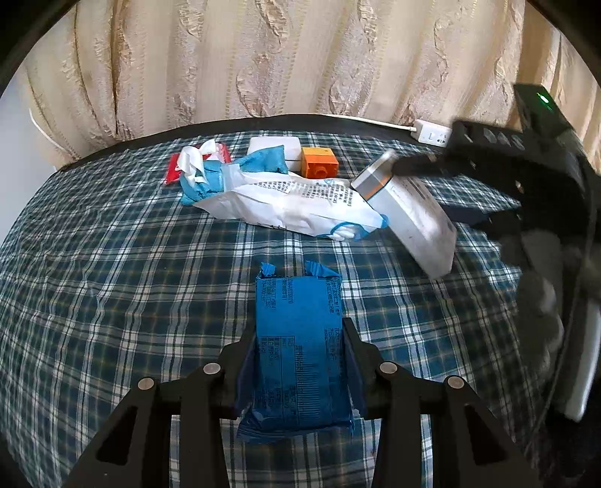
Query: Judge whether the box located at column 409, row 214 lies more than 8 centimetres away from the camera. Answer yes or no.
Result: yes
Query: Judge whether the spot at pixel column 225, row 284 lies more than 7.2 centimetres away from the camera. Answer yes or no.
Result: yes
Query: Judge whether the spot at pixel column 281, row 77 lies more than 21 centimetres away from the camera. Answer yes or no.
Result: yes
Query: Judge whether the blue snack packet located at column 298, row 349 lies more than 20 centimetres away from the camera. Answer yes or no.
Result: no
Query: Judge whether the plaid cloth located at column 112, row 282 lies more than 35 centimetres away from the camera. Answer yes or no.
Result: no
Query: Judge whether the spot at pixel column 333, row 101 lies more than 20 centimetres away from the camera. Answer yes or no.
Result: yes
